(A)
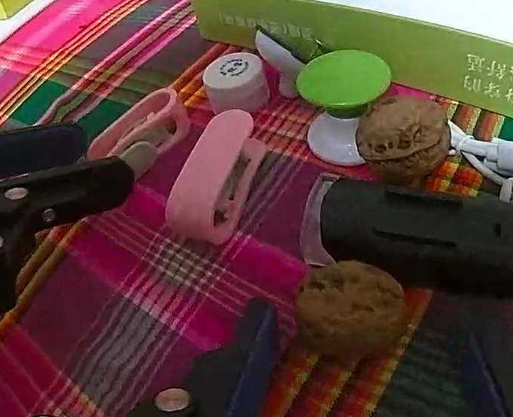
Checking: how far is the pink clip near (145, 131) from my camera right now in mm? 186 mm.
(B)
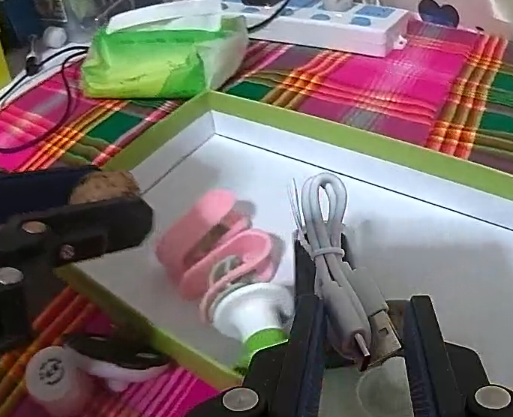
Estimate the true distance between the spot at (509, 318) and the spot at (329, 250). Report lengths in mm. 108 mm.
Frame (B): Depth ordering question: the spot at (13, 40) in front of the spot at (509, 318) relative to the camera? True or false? False.
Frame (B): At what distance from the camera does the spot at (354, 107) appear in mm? 330 mm.
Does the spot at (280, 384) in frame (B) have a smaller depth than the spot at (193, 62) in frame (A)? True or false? True.
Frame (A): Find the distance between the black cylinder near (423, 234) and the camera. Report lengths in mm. 119 mm.
